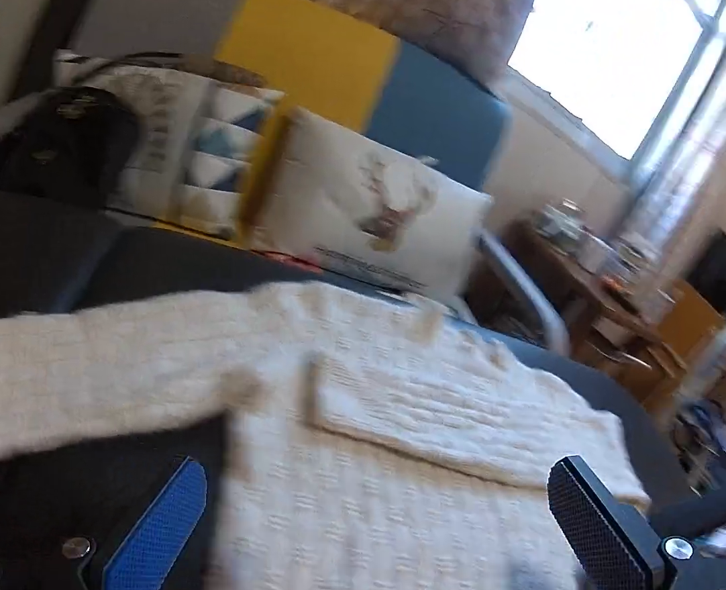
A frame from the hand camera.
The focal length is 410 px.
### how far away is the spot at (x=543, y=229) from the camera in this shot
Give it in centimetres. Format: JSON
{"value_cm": 131.7}

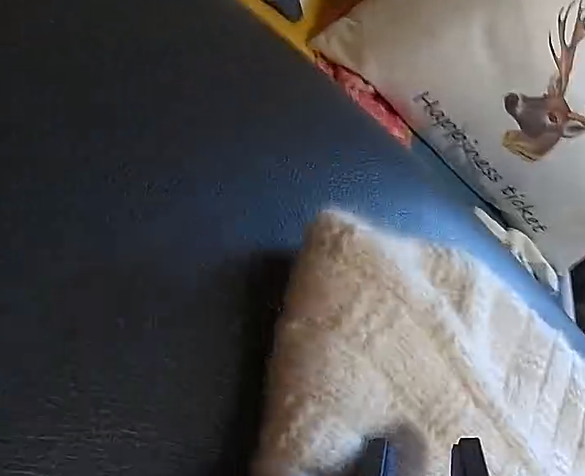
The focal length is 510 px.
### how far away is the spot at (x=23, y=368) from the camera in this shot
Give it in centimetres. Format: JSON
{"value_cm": 9.0}

